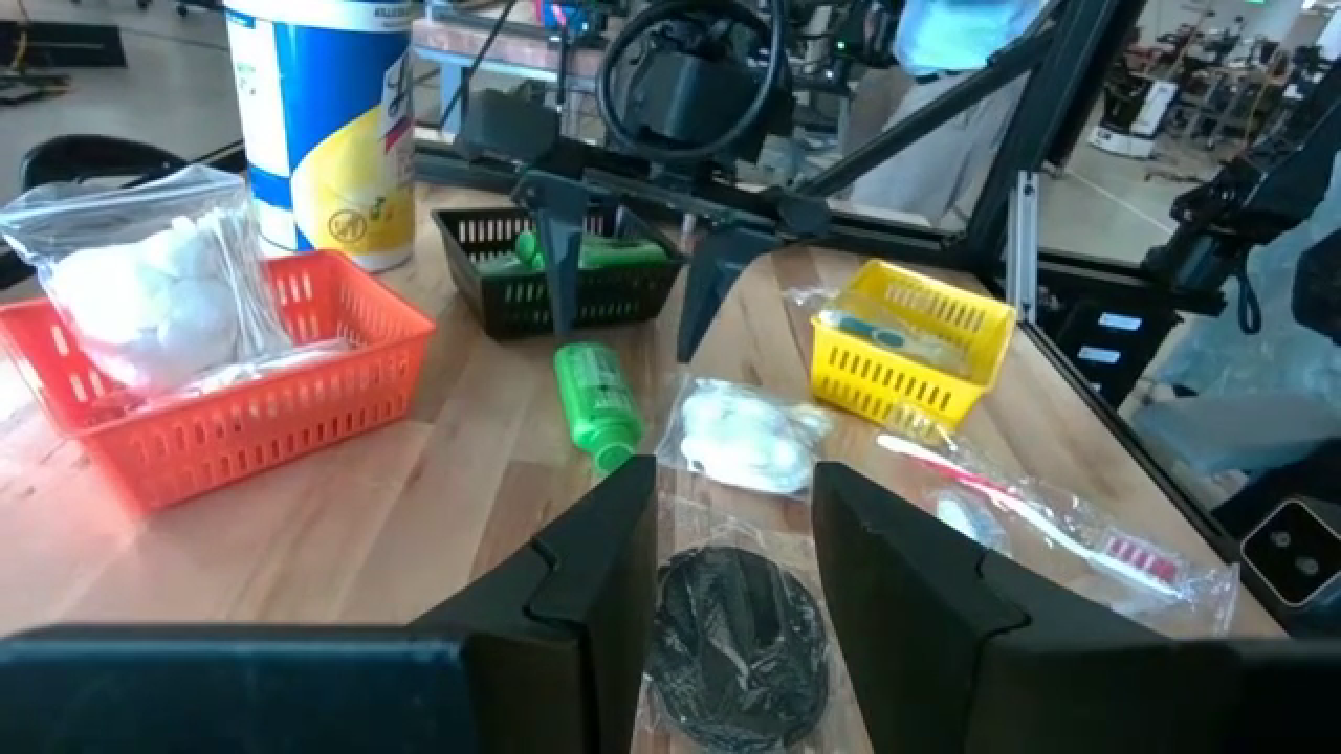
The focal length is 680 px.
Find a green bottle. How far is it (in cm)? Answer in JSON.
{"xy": [602, 419], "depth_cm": 35.3}
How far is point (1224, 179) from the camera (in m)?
0.686
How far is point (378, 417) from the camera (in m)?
0.349
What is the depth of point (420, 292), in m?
0.485
